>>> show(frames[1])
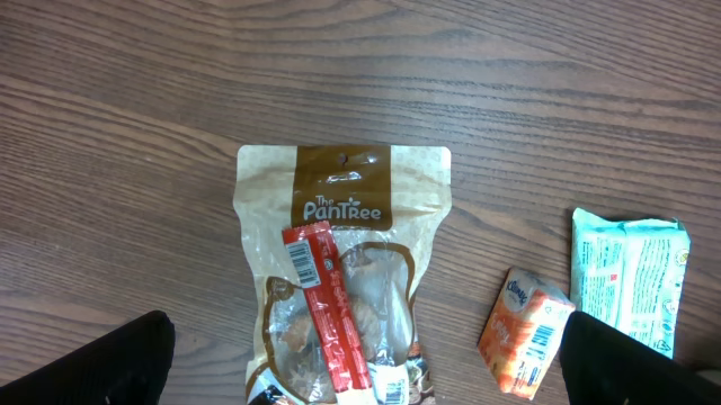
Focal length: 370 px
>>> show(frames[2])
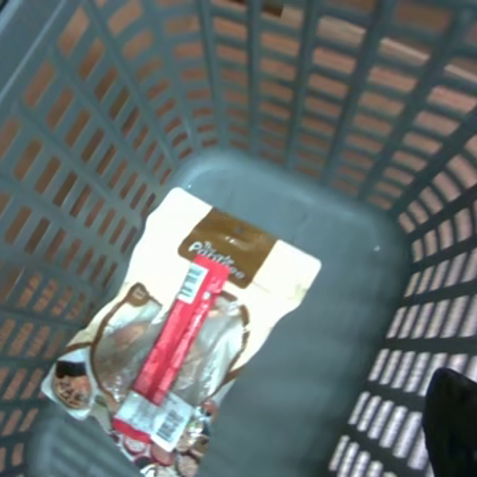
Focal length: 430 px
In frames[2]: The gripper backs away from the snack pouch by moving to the right.
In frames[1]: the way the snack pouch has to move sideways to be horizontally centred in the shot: left.
